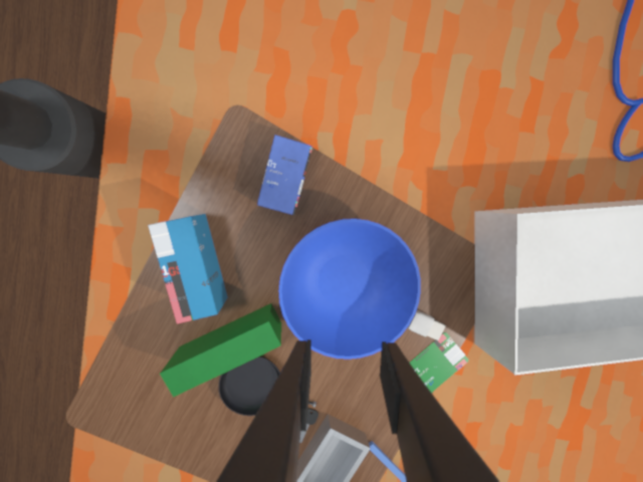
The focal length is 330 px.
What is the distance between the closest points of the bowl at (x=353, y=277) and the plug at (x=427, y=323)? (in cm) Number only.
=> 3.0
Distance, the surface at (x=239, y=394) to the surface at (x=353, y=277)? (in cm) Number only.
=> 19.9
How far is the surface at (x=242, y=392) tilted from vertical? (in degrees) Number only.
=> 90
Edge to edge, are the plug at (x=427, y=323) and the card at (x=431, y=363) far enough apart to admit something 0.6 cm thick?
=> Yes.
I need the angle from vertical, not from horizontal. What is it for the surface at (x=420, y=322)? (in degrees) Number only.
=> 88
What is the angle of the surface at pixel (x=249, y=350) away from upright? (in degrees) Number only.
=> 90
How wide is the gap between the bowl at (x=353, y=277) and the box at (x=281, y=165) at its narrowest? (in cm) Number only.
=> 2.9
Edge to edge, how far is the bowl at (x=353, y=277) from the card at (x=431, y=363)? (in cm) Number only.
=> 7.7
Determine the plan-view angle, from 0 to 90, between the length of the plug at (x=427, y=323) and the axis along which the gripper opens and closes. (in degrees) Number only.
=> 24
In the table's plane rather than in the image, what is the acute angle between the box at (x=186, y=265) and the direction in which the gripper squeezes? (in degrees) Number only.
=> 77
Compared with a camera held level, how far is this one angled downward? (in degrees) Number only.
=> 81
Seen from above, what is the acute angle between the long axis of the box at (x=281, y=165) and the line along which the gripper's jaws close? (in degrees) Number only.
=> 75
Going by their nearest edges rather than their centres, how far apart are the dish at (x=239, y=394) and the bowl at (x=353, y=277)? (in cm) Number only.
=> 6.0
